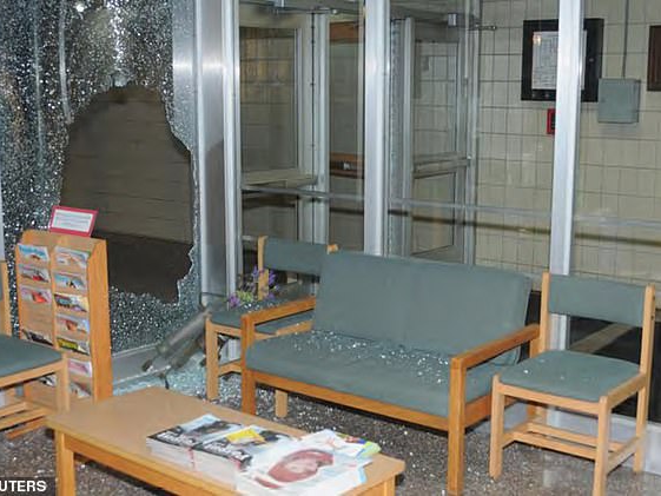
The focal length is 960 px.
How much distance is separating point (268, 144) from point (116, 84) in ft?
3.02

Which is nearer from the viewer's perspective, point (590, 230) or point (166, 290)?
point (590, 230)

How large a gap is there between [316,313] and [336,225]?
67cm

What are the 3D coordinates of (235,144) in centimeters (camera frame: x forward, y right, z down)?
(554, -55, -60)

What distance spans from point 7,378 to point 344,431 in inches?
60.5

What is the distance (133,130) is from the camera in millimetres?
5403

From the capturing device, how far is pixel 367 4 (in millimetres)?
4859

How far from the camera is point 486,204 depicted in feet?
15.7

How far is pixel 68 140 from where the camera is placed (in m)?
4.89

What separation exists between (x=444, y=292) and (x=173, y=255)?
1892 millimetres

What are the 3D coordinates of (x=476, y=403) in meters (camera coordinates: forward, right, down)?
(3.90, 0.60, 0.63)

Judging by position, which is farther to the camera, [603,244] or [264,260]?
[264,260]

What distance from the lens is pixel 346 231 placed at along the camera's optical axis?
17.0 ft

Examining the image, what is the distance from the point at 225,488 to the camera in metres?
2.91

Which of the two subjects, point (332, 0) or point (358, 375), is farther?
point (332, 0)

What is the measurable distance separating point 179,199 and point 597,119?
2466 millimetres

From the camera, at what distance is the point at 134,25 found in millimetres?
5169

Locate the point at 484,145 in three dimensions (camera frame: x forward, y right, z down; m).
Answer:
(4.87, 0.78, -0.52)

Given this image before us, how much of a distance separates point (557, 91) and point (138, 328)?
2.63m

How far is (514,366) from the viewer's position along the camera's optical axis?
12.9 feet

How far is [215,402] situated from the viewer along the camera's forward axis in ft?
16.2
